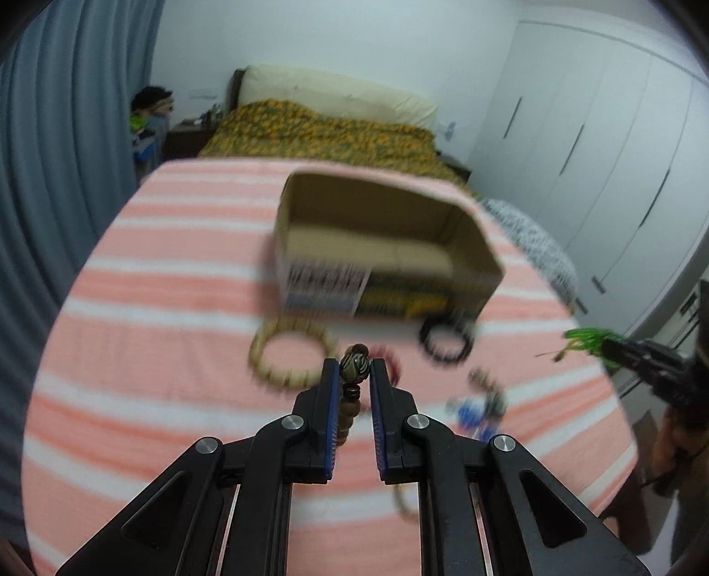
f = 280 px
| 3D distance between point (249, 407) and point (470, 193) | 1.867 m |
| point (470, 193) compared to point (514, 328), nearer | point (514, 328) |
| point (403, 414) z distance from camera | 0.078 m |
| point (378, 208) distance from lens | 0.450 m |
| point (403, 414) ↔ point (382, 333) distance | 0.254 m |
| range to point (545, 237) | 0.921 m |
